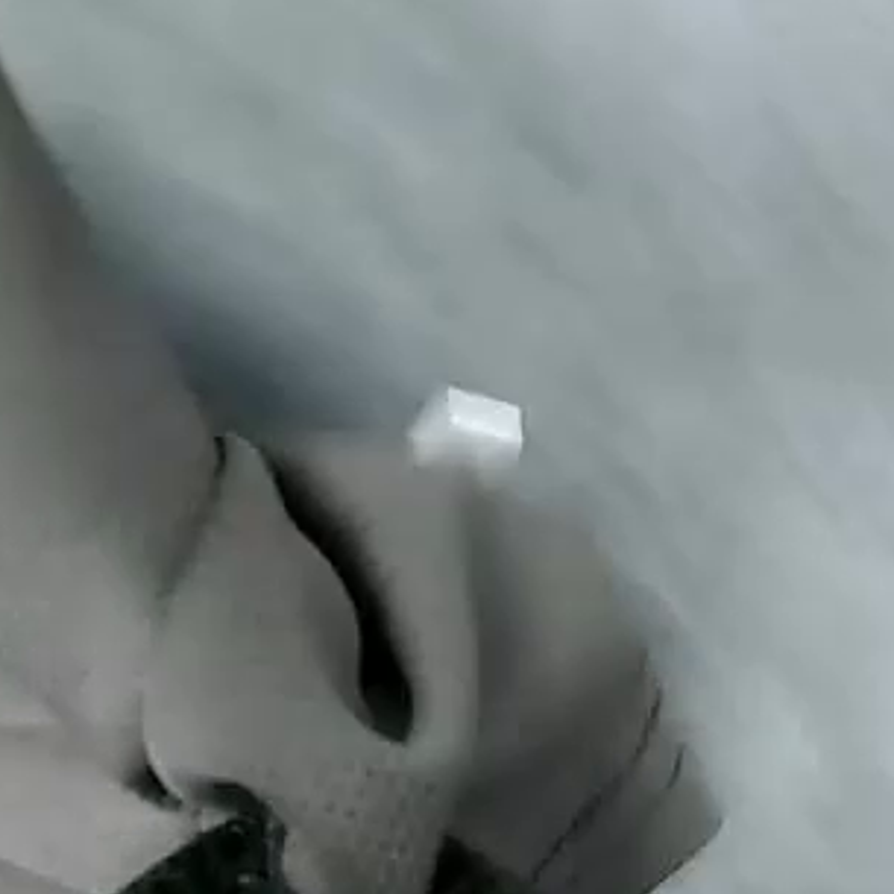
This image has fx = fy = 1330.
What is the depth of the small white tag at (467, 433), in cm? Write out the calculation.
Real size ≈ 1.9 cm
Endpoints: (417, 420), (522, 448)
Apparent size = √((522 − 417)² + (448 − 420)²) = 109 px
Distance from the camera = focal length × real size ÷ apparent size = 1330 × 1.9 ÷ 109 = 23.2 cm
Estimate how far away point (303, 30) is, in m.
0.22
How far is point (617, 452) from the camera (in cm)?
23.6
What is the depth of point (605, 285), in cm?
23.1
